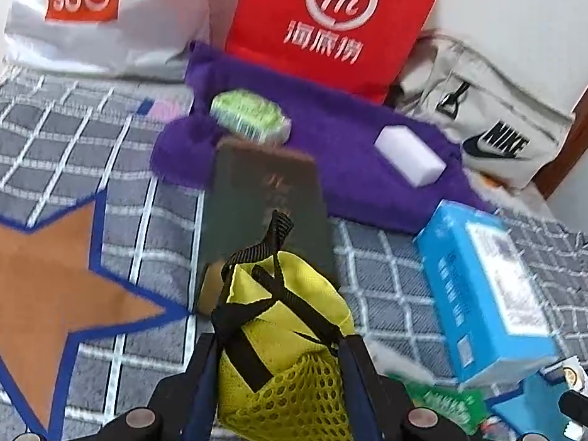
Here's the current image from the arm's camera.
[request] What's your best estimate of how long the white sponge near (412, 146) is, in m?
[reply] ~0.09 metres
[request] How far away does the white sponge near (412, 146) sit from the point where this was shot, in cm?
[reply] ~44 centimetres
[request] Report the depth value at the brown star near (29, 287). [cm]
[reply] ~21 centimetres
